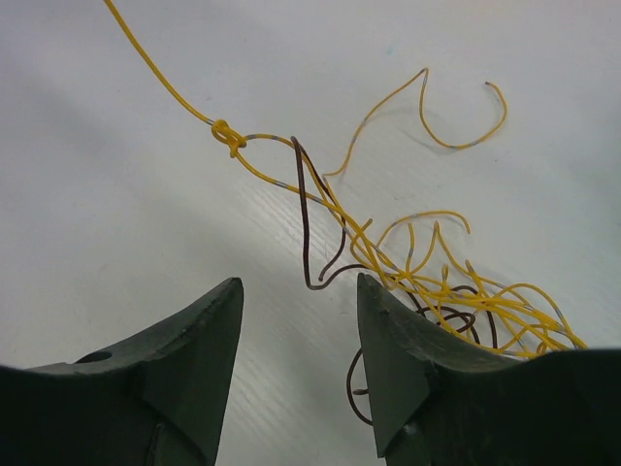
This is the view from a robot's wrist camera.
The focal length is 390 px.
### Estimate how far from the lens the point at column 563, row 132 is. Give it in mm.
207 mm

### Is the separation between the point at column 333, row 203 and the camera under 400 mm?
Yes

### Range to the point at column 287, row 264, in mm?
221 mm

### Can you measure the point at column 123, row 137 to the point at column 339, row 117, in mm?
156 mm

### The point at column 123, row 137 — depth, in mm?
274 mm

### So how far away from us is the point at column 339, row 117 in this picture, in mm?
240 mm

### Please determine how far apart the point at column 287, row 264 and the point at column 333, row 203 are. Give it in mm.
45 mm

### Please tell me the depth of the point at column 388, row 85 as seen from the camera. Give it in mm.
239 mm

